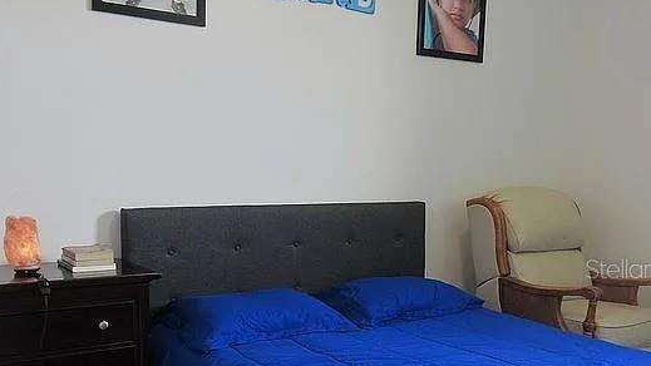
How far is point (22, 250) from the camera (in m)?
2.734
